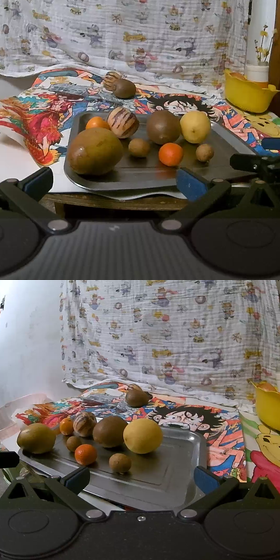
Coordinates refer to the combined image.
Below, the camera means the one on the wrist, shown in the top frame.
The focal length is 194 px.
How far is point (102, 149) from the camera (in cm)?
19.4
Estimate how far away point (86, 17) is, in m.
0.530
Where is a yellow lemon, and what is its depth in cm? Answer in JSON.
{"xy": [195, 127], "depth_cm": 28.7}
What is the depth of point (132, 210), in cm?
20.6
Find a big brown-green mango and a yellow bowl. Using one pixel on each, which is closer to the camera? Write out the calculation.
Big brown-green mango: pixel (95, 151), depth ≈ 18.9 cm
Yellow bowl: pixel (248, 94), depth ≈ 47.5 cm
Compare the depths: 18.9 < 47.5
Closer to the camera: big brown-green mango
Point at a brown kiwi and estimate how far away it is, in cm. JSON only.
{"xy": [163, 126], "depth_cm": 28.1}
